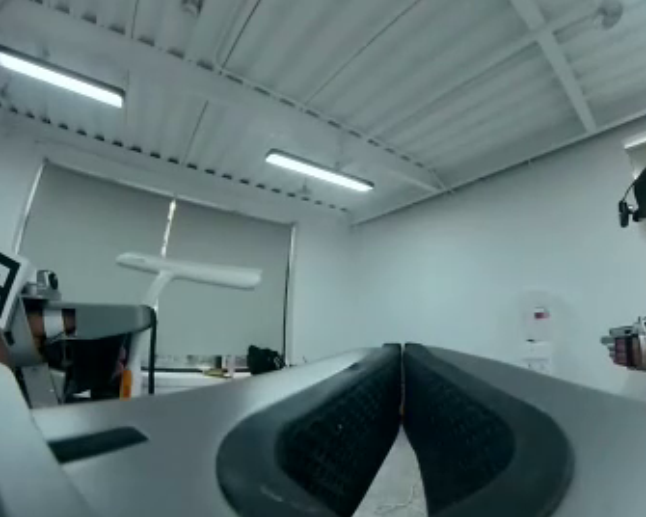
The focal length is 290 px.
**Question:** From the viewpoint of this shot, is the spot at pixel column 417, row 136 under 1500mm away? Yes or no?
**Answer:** No

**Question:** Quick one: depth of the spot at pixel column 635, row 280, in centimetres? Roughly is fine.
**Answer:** Approximately 152cm

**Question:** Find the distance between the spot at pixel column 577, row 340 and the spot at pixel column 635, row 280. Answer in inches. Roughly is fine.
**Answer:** Approximately 29in

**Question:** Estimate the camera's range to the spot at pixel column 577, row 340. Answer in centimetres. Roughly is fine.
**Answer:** Approximately 191cm

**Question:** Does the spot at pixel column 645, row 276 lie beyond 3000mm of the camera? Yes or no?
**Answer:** No

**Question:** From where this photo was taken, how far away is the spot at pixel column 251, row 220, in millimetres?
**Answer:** Approximately 4263mm

